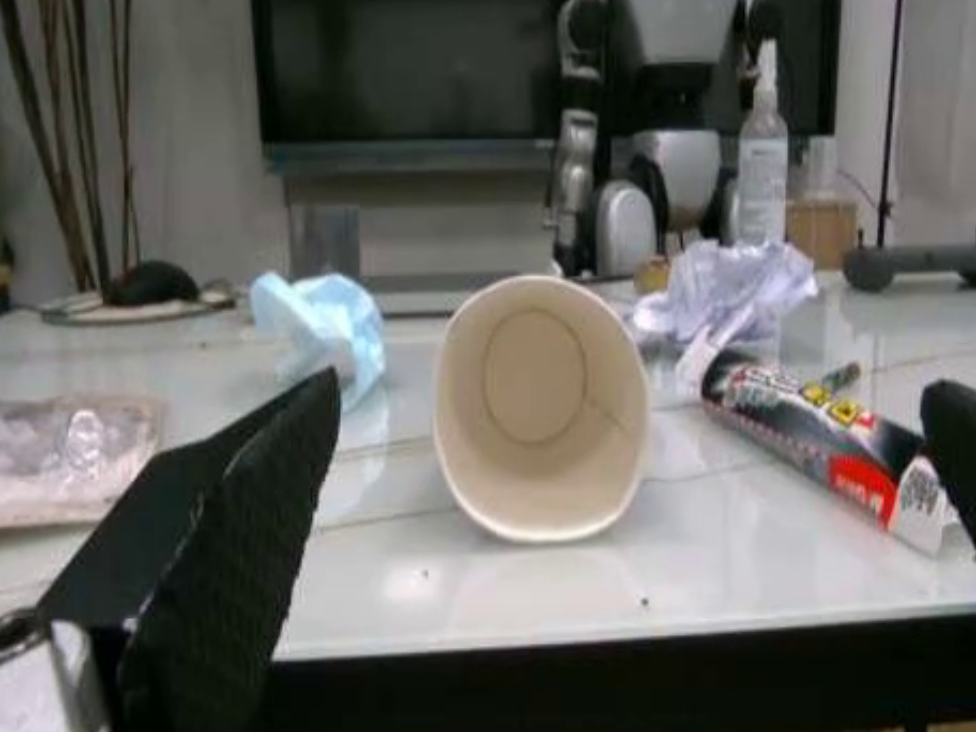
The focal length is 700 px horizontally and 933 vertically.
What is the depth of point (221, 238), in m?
2.556
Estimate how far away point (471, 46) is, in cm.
236.0
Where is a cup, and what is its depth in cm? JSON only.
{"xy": [536, 407], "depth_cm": 38.8}
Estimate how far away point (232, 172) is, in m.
2.522
